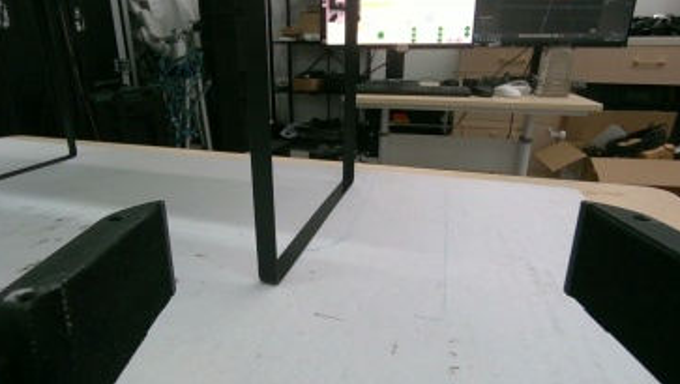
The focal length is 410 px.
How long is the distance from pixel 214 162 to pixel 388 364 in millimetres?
363

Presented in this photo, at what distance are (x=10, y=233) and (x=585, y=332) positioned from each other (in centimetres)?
38.6

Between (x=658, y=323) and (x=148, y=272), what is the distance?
9.5 cm

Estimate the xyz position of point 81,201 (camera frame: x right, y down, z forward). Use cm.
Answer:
(-23.4, 0.8, 36.1)

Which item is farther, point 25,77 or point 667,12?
point 667,12

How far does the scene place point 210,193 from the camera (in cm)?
38.5

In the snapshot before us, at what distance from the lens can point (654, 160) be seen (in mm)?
1714

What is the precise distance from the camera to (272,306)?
22.4cm

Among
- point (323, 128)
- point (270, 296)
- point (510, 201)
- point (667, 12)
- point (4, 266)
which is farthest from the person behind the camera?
point (323, 128)

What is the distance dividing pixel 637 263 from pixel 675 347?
1.5 centimetres

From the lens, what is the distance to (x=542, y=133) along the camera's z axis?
2.100m

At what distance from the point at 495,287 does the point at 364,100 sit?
1.156 meters

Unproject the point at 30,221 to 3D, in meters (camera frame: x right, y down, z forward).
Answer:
(-0.248, 0.024, 0.319)

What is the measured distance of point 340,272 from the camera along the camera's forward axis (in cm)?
25.9

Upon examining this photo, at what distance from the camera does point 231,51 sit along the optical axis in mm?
2388

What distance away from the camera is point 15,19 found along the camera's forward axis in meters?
1.741

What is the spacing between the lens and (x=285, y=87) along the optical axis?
323.3cm

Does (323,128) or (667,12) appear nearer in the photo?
(667,12)

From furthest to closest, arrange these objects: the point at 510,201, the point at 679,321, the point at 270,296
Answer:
the point at 510,201 → the point at 270,296 → the point at 679,321

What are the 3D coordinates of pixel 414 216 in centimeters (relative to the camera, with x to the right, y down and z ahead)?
(6.3, 2.0, 34.3)

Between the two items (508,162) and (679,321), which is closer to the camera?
(679,321)

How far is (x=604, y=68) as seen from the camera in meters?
2.065

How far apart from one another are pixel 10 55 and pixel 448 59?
2588 millimetres
